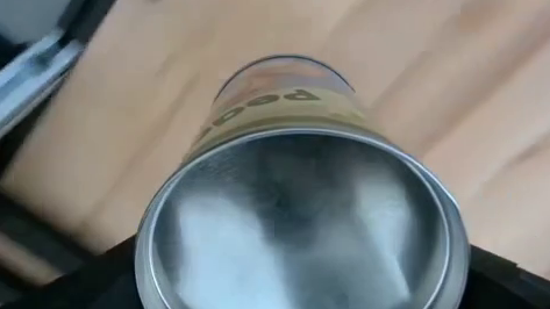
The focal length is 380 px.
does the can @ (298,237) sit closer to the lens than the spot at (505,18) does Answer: yes
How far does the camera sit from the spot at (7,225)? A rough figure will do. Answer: 219 millimetres
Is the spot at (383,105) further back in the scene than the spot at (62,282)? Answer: yes
